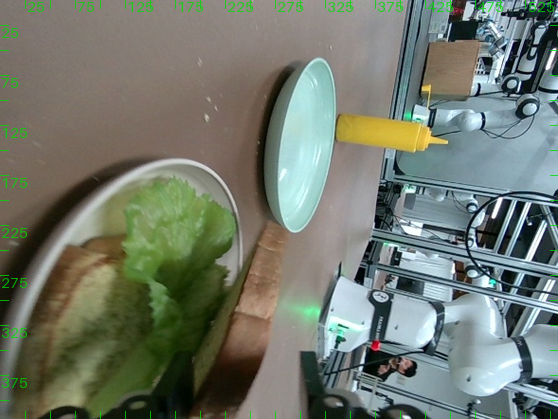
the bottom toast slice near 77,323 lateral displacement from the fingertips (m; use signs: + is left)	0.081
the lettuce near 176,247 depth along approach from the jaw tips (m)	0.042
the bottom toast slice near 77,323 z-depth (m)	0.174
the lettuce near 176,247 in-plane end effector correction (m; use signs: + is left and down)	0.041, -0.050
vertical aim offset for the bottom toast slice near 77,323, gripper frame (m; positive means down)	-0.017
